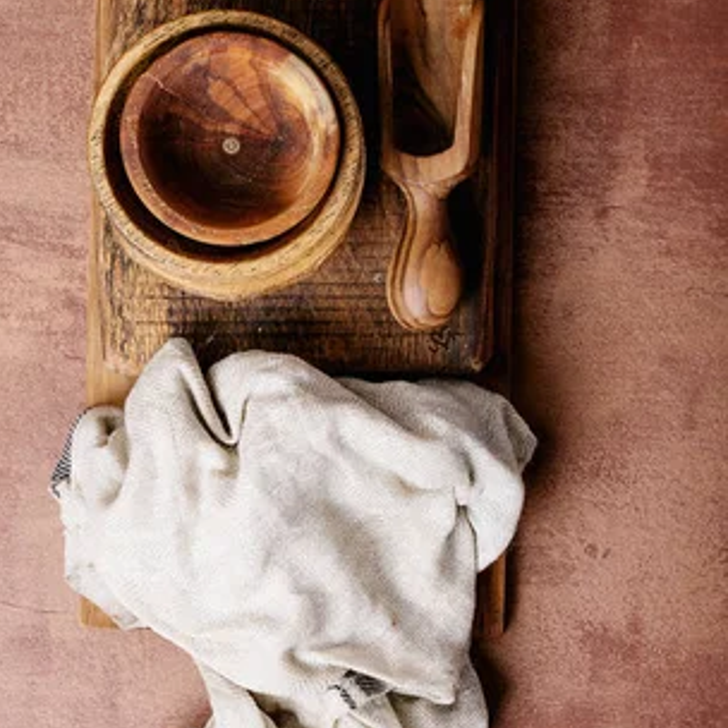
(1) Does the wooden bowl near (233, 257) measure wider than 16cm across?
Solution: Nope.
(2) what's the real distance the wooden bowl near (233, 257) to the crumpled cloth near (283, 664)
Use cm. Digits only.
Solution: 18.6
